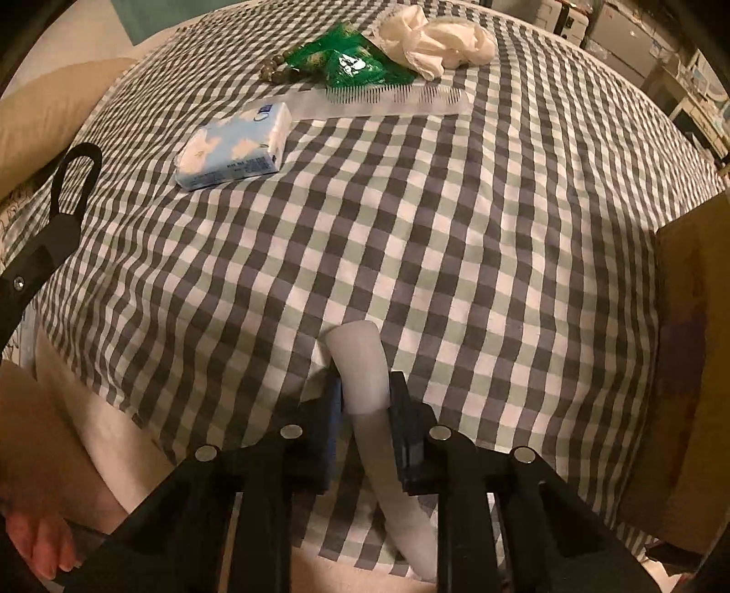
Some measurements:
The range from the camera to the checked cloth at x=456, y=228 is 13 cm.
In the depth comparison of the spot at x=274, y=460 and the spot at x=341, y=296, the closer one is the spot at x=274, y=460.
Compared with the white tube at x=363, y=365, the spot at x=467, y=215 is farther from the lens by 2 cm.
